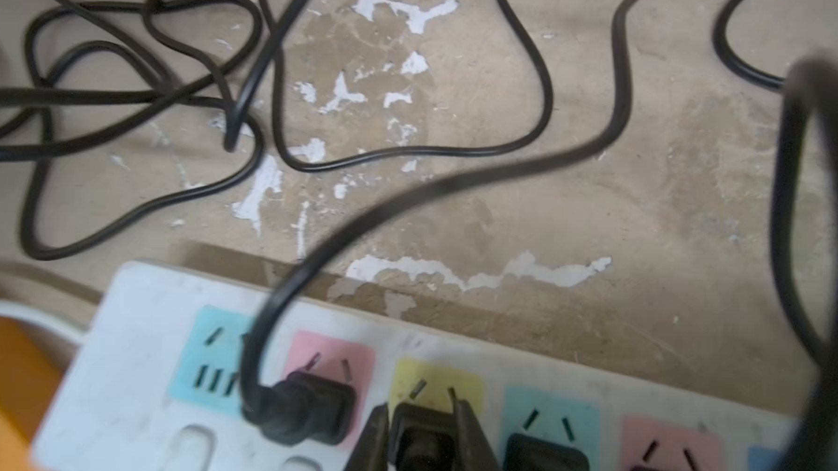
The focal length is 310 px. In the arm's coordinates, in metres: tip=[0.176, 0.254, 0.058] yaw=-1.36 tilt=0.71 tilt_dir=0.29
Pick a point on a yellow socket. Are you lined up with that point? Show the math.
Yellow socket: at (436, 376)
Where the gripper would land if lowered straight down: (418, 422)
Error right in the picture ≈ 0.005 m
Error up in the picture ≈ 0.010 m
Picture right, in the arm's axes = (cos(yaw), sin(yaw)) = (cos(-1.36), sin(-1.36)) = (0.209, -0.978)
Picture up, in the arm's axes = (-sin(yaw), cos(yaw)) = (0.978, 0.209)
Move = error right × picture right + error up × picture up = 0.005 × (0.209, -0.978) + 0.010 × (0.978, 0.209) = (0.011, -0.003) m
Goal = tip + move = (0.176, 0.254) + (0.011, -0.003) = (0.187, 0.251) m
Distance to move = √(0.011² + (-0.003)²) = 0.011 m
Lined up (within 0.02 m)? 0.011 < 0.02, so yes
